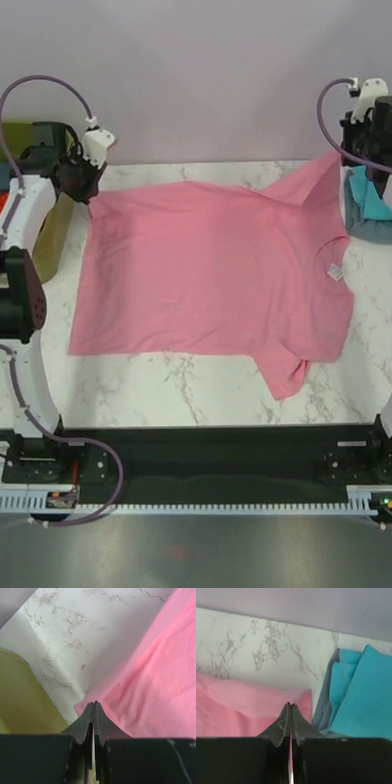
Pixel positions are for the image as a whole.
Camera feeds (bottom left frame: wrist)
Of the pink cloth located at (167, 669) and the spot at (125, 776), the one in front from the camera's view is the spot at (125, 776).
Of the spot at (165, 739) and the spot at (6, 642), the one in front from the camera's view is the spot at (165, 739).
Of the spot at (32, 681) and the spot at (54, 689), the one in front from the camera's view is the spot at (32, 681).
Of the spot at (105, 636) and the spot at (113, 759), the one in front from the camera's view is the spot at (113, 759).
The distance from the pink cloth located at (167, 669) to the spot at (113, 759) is 27.1 centimeters.
